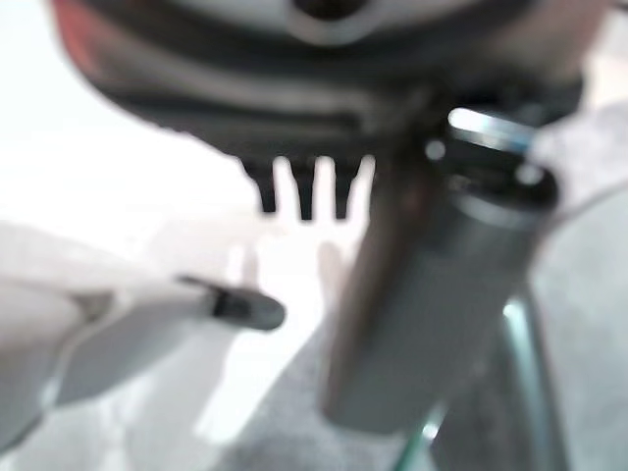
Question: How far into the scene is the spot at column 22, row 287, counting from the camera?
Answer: It's about 12.3 cm away.

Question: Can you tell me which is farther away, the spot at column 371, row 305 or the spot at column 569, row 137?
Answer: The spot at column 569, row 137 is further away.

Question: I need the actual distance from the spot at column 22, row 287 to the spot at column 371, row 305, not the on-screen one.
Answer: It's about 15.1 cm.

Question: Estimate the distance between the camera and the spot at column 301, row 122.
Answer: I'd estimate 5.5 cm.

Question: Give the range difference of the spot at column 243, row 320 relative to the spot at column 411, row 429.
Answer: Around 37.2 cm deeper.

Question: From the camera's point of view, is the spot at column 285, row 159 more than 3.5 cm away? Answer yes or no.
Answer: Yes.

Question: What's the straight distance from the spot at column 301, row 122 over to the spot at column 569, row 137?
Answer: Best guess: 76.4 cm.

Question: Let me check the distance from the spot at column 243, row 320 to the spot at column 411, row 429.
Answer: They're about 40.7 cm apart.

